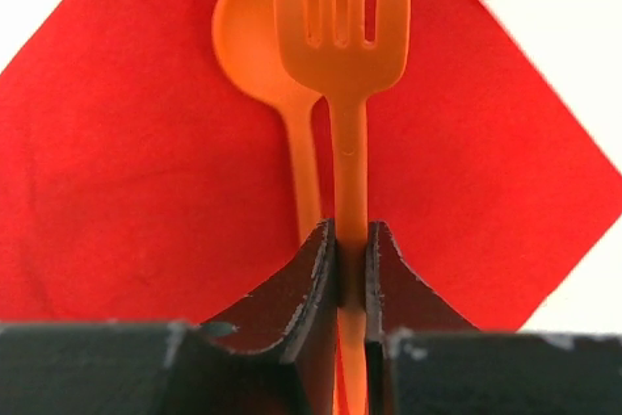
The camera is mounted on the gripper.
Operator: For alignment with the red paper napkin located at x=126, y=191, would you move the gripper left or right?
(A) right (B) left
Robot: B
Operator: Looking at this frame, should the TCP go left to align with the orange spoon located at x=243, y=15?
(A) No (B) Yes
Robot: B
Operator: Hey, is the hand aimed at the orange fork to within about 3 cm?
(A) Yes (B) No
Robot: B
Operator: Determine the axial distance between the fingertips and the orange fork.
Robot: 1.0 cm
Operator: What's the distance from my viewpoint to the orange spoon located at x=243, y=15?
(A) 27.3 cm (B) 14.0 cm
Robot: B
Operator: How far to go forward till I'm level with the red paper napkin?
Robot: 1.1 cm
